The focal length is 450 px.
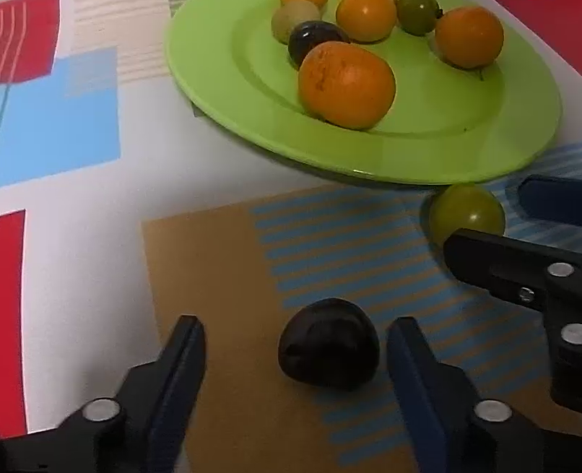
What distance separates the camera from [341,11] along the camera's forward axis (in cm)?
22.4

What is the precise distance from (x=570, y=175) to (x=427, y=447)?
179mm

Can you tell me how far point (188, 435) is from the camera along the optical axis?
117mm

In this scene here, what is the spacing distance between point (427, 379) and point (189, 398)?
5.4cm

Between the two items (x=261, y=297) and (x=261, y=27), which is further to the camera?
(x=261, y=27)

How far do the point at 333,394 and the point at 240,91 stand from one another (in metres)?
0.130

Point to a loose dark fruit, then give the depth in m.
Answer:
(327, 351), 0.114 m

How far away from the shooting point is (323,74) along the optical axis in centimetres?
16.6

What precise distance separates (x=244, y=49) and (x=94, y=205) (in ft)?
0.374

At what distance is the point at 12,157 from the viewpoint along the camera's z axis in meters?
0.174

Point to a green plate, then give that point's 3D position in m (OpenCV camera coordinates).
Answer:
(474, 149), at (0.079, -0.037, 0.176)

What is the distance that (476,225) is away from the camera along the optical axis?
0.469ft

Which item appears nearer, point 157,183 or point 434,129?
point 157,183

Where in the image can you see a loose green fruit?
(466,211)

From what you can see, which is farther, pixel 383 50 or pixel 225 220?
pixel 383 50

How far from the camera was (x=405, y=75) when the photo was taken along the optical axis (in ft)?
0.725

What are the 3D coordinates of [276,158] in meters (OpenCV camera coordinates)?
(-0.006, -0.032, 0.182)

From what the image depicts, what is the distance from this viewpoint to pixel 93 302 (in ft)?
0.454

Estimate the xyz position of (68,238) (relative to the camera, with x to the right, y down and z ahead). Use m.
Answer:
(-0.083, 0.002, 0.152)

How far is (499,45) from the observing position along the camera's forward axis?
0.212m
